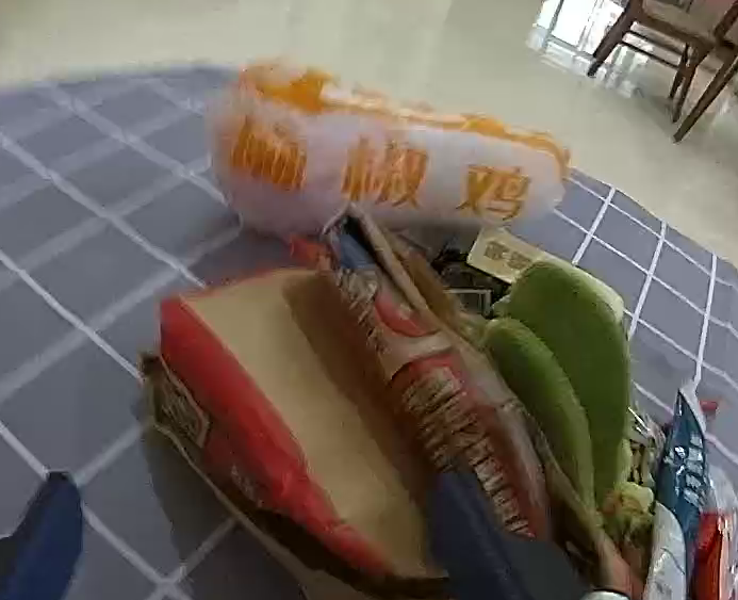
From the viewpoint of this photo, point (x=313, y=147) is 204 millimeters away.
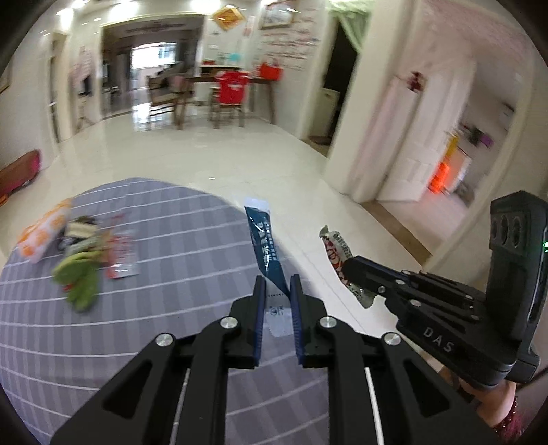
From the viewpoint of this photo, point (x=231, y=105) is 2326 millimeters away.
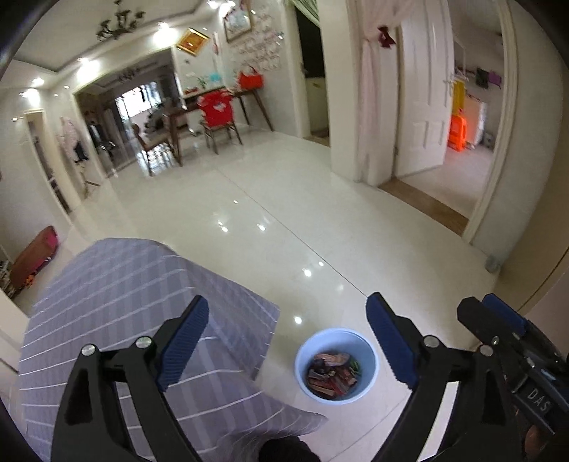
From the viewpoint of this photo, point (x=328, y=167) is 1850 millimeters away.
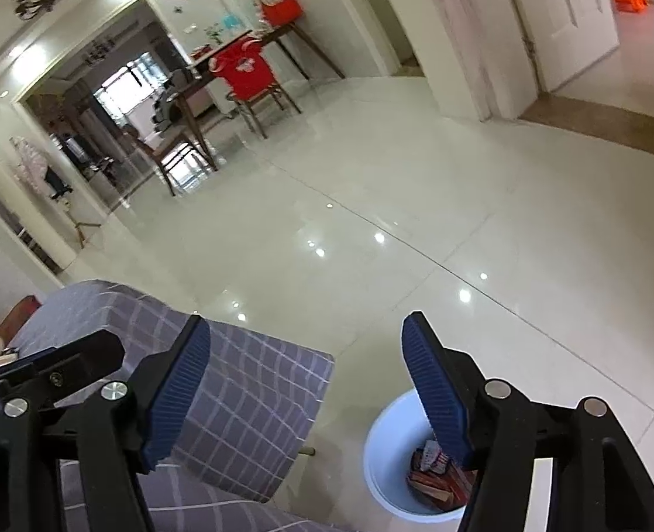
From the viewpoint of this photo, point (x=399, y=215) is 1303 millimeters away.
